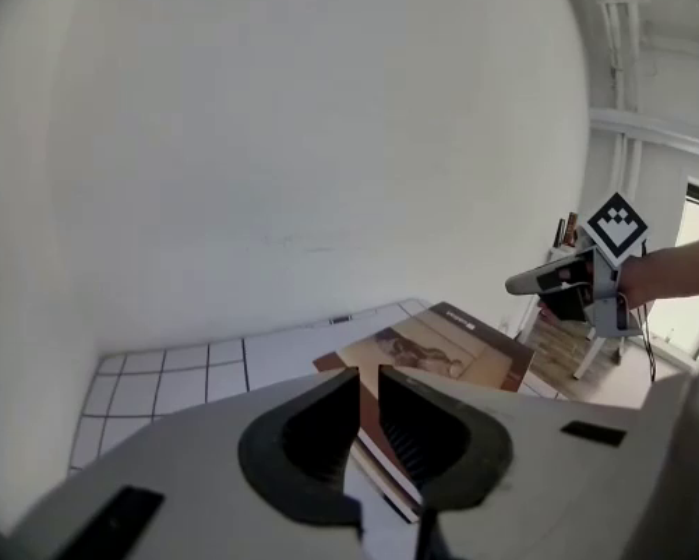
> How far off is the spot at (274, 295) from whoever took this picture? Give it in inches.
12.0 inches
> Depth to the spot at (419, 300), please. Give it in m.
0.450 metres
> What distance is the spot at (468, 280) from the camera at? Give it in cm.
55.6 centimetres
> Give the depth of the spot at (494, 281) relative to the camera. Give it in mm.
670 millimetres
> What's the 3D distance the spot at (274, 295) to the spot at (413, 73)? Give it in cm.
41.4 centimetres
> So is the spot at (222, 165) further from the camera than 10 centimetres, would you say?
yes
